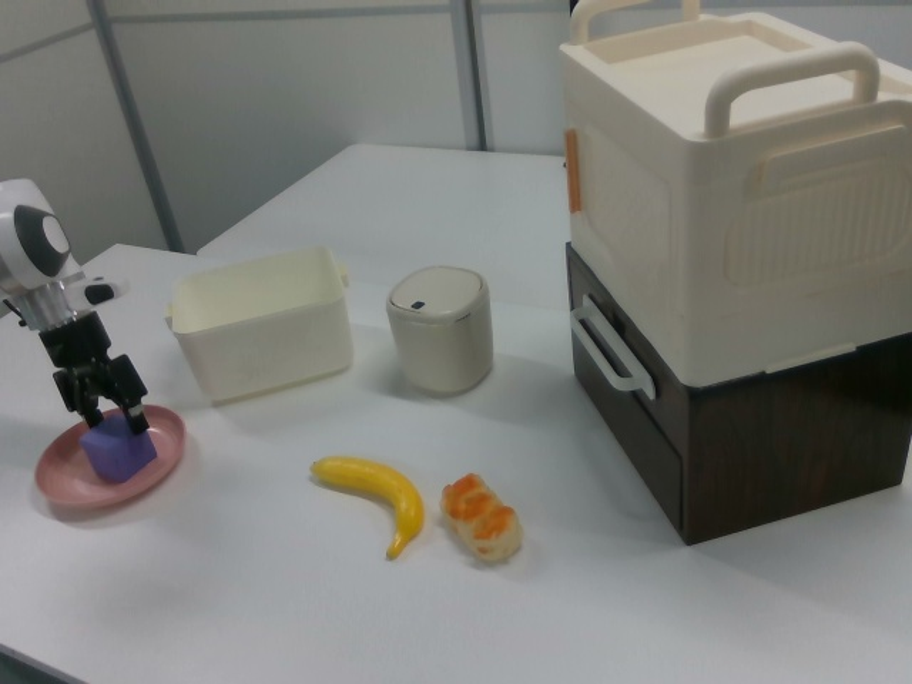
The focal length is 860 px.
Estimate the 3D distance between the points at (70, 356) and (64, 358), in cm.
0.8
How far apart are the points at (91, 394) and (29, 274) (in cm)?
21.3
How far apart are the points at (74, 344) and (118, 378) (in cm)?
7.1
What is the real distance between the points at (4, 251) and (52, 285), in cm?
11.0
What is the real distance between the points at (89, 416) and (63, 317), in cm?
16.3
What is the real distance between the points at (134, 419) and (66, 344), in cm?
12.7
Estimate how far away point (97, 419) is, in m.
1.180
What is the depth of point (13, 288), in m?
0.991
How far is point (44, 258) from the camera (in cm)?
98.7
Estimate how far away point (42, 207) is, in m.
1.065
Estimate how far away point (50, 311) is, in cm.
106.9
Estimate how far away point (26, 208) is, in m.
0.995
